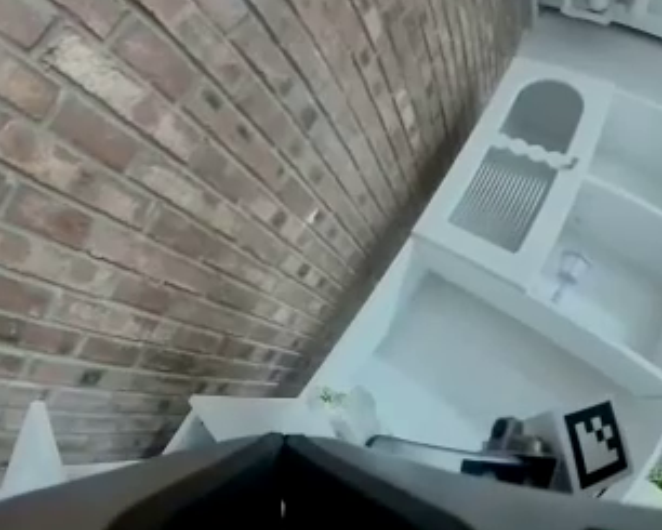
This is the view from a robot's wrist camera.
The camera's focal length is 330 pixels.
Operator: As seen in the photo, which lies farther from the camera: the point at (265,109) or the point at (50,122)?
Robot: the point at (265,109)
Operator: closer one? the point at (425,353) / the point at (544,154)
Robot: the point at (544,154)
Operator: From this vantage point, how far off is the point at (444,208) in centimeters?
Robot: ~80.5 centimetres
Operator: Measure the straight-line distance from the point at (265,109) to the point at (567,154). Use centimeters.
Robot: ~71.4 centimetres
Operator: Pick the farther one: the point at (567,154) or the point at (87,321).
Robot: the point at (567,154)
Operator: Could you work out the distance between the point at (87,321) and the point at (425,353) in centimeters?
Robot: ~88.3 centimetres
